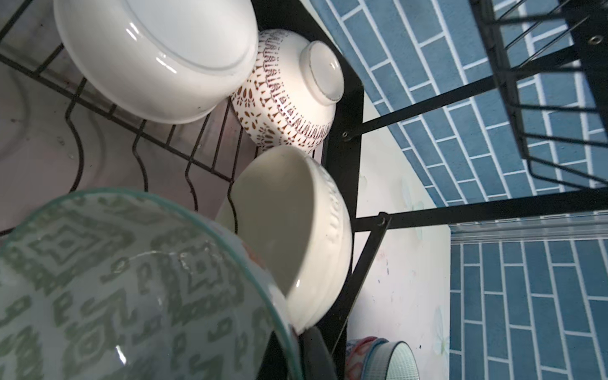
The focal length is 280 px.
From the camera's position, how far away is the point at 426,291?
544mm

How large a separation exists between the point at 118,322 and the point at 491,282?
754mm

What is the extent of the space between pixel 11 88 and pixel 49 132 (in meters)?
0.03

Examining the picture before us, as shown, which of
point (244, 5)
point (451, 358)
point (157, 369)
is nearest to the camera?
point (157, 369)

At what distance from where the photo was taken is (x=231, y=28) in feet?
0.56

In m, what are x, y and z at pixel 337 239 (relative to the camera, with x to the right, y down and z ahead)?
(0.017, 0.023, 0.147)

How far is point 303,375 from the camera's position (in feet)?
0.24

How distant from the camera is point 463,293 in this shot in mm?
691

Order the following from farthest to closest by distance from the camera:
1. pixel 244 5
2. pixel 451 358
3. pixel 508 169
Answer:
pixel 451 358, pixel 508 169, pixel 244 5

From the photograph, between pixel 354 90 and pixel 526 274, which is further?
pixel 526 274

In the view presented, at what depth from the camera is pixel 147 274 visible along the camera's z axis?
124 mm

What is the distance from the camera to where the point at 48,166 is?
151mm

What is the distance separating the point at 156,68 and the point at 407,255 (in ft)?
1.55

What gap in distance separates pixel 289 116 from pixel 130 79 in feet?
0.36

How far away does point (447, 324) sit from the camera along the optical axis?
0.60 meters

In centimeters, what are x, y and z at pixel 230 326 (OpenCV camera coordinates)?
(-3.2, 5.4, 12.1)

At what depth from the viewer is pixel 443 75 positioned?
0.46 metres

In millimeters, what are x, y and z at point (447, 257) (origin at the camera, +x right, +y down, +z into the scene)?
(324, 141, 667)

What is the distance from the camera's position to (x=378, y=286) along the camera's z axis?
0.41 meters

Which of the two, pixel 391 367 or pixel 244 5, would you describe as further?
pixel 391 367

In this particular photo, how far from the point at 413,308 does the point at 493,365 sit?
0.25 m

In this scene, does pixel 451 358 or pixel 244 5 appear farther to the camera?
pixel 451 358

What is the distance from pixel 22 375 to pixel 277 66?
0.680 ft
